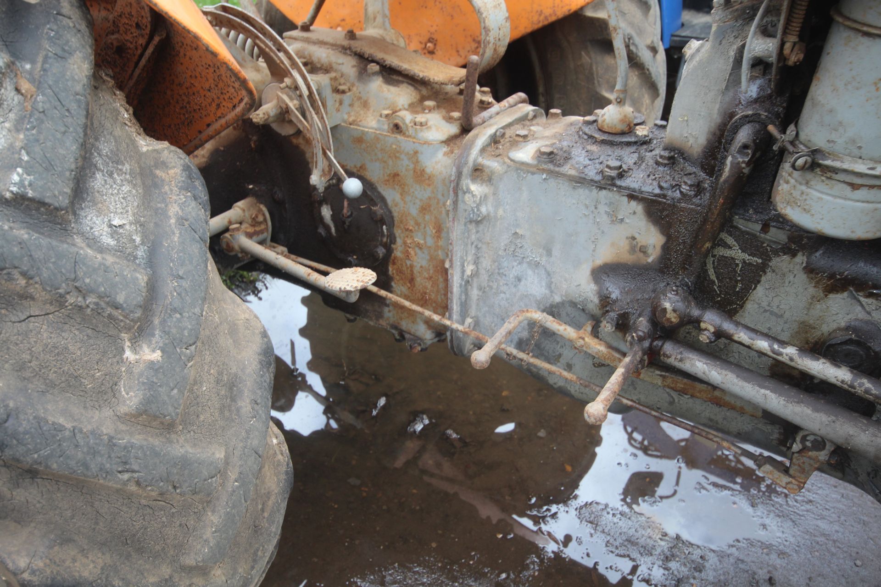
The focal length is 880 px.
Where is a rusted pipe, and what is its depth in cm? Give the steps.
Pixel: (290, 267)
Edges: (232, 238), (355, 300)
Apparent size = √((355 - 232)² + (300 - 238)²) = 138 px
Actual size ≈ 24.9 cm
Depth = focal length · actual size / apparent size = 880 · 24.9 / 138 = 158.8 cm
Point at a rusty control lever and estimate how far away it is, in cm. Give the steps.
Pixel: (622, 370)
Edges: (591, 423), (650, 321)
Apparent size = √((650 - 591)² + (423 - 321)²) = 118 px
Actual size ≈ 17.0 cm
Depth = focal length · actual size / apparent size = 880 · 17.0 / 118 = 126.8 cm
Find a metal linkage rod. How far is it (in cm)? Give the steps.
Pixel: (564, 373)
Edges: (289, 253), (786, 475)
Apparent size = √((786 - 289)² + (475 - 253)²) = 544 px
Actual size ≈ 84.2 cm
Depth = focal length · actual size / apparent size = 880 · 84.2 / 544 = 136.2 cm
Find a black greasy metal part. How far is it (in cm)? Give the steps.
Pixel: (726, 189)
Edges: (689, 277), (758, 122)
Apparent size = √((758 - 689)² + (277 - 122)²) = 170 px
Actual size ≈ 23.3 cm
Depth = focal length · actual size / apparent size = 880 · 23.3 / 170 = 120.6 cm
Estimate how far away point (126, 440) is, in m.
1.04
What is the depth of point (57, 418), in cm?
100.8
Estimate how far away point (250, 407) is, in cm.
122.0
